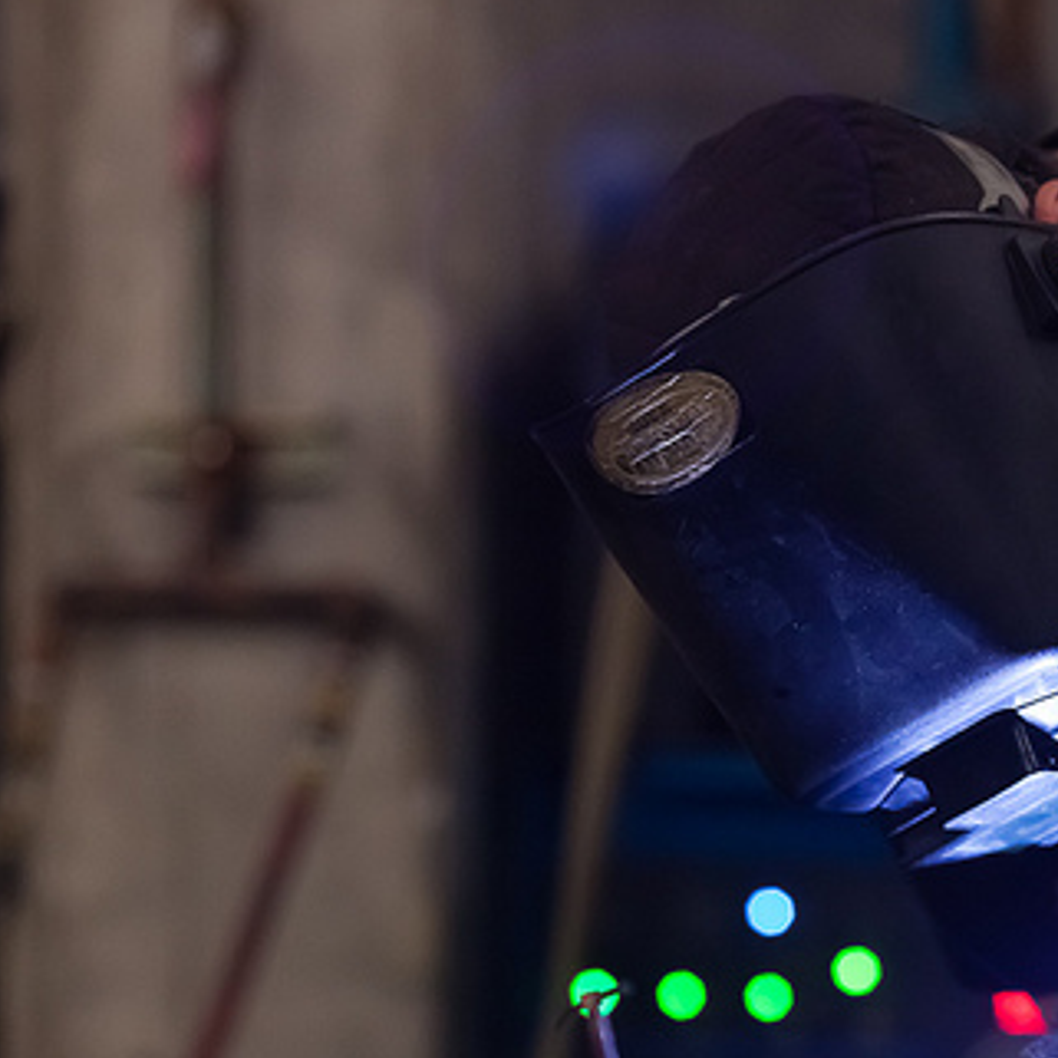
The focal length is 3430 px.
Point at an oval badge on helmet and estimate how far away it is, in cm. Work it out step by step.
Position in the image: (667, 433)
Edge pixels: (598, 466), (736, 397)
Apparent size = sqrt((736 - 598)**2 + (466 - 397)**2) = 154 px
Physical size ~ 6.1 cm
Depth = focal length * physical size / apparent size = 3430 * 6.1 / 154 = 135.9 cm
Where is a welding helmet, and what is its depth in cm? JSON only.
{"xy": [957, 525], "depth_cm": 134.3}
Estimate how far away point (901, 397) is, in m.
1.348
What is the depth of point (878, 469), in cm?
134.5
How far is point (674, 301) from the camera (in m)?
1.451
